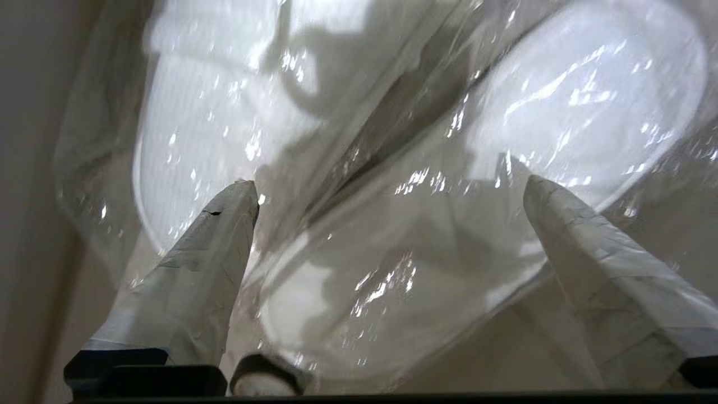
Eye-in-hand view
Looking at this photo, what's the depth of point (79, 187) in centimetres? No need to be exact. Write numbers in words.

twenty-two centimetres

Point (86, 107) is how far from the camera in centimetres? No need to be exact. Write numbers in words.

nineteen centimetres

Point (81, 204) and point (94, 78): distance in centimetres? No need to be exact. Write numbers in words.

ten centimetres

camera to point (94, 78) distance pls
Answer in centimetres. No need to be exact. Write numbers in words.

nineteen centimetres

